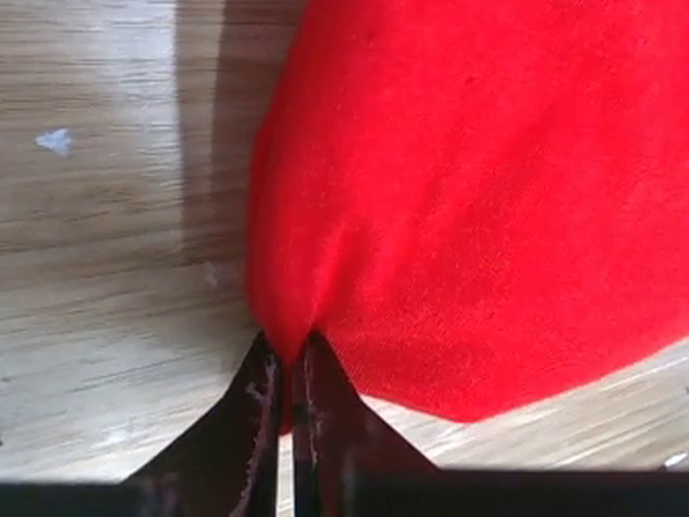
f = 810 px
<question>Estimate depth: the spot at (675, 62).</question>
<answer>about 159 mm</answer>
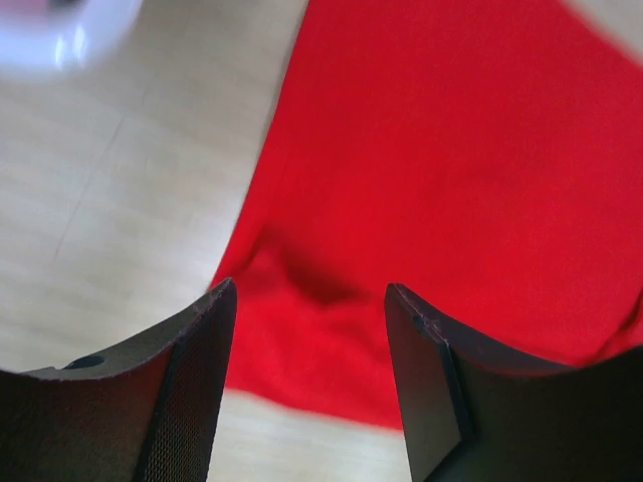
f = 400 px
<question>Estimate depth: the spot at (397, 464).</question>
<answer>about 373 mm</answer>
